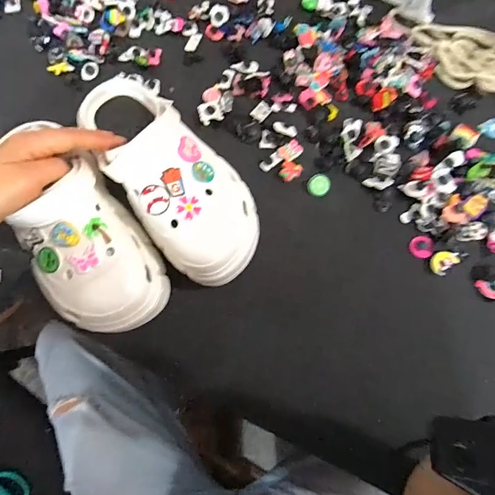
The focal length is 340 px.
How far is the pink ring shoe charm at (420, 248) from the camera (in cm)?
39.6
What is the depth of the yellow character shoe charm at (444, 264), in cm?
38.7
